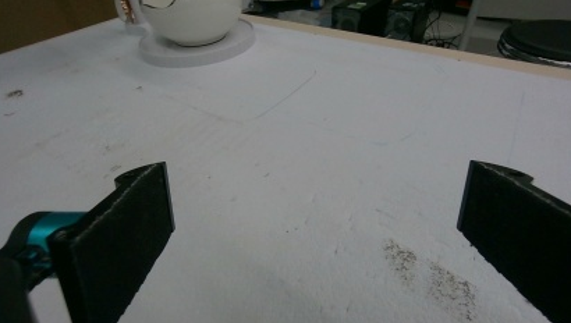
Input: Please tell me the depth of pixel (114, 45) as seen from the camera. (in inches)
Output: 18.6 inches
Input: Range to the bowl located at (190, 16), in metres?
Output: 0.358 metres
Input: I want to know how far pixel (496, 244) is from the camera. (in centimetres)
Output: 8.0 centimetres
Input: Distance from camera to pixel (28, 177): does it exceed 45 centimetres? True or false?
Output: false
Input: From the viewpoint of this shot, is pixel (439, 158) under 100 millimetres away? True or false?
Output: false
